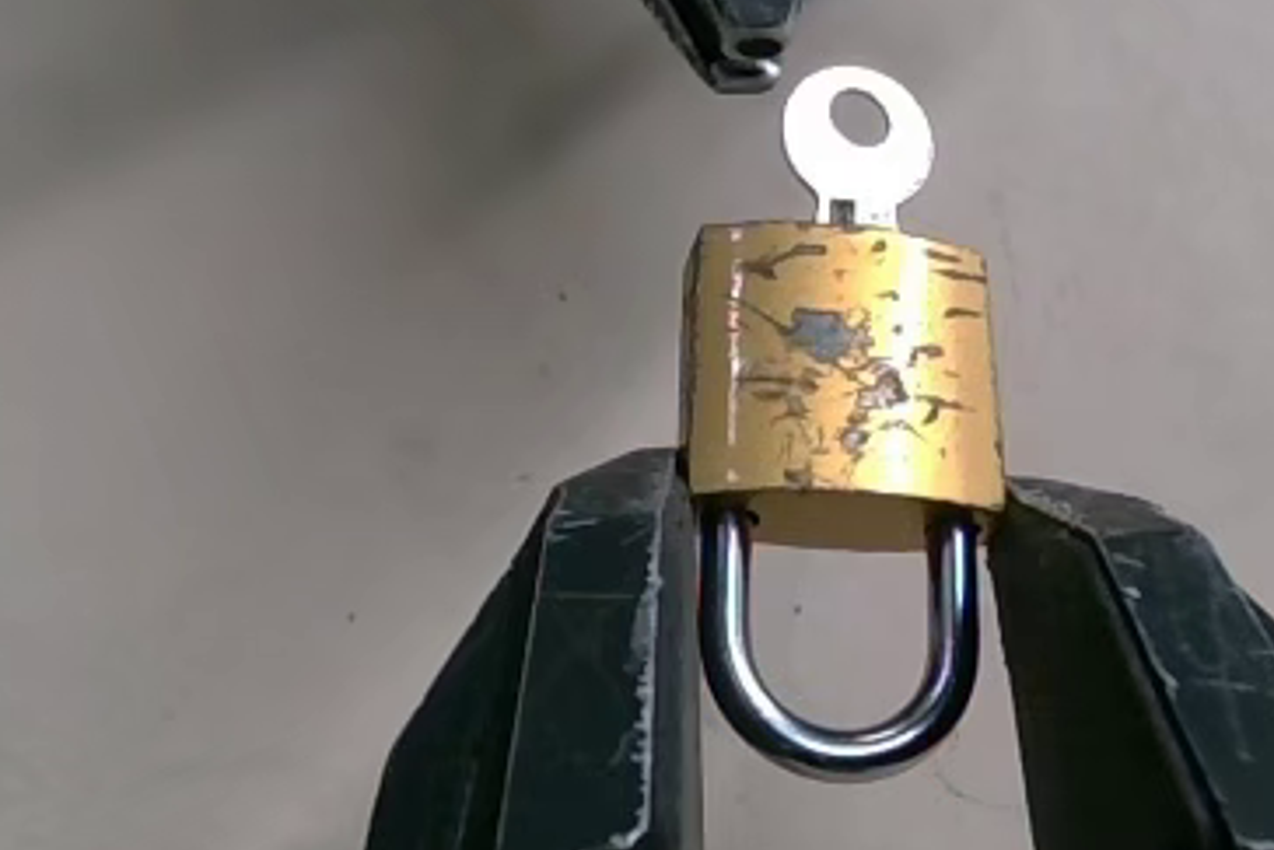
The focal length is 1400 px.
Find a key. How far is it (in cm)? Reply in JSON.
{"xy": [852, 141], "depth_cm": 12.3}
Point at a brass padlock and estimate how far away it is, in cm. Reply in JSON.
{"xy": [845, 390], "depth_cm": 10.2}
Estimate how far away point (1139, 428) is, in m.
0.232
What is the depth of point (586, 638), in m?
0.075
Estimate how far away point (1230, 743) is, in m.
0.069
